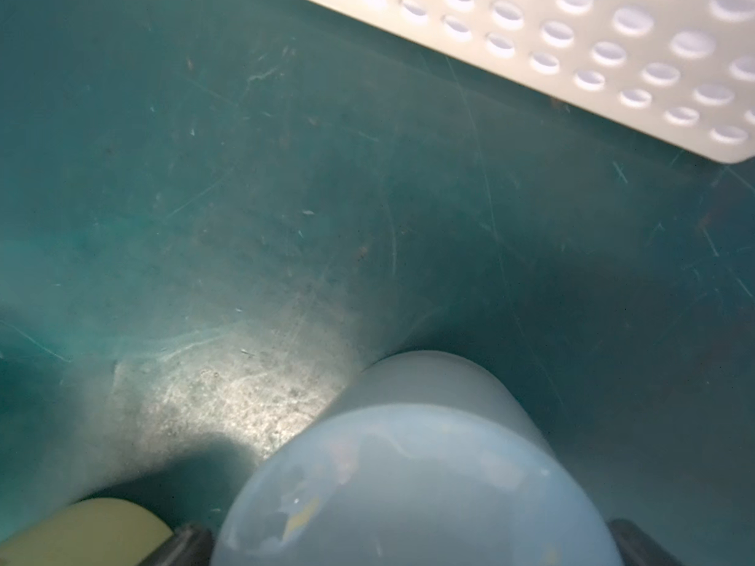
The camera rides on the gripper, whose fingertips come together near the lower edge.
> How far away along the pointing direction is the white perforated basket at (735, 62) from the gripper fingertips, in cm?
6 centimeters
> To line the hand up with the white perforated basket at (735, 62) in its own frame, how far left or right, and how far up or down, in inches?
Right: 3 inches, up: 4 inches
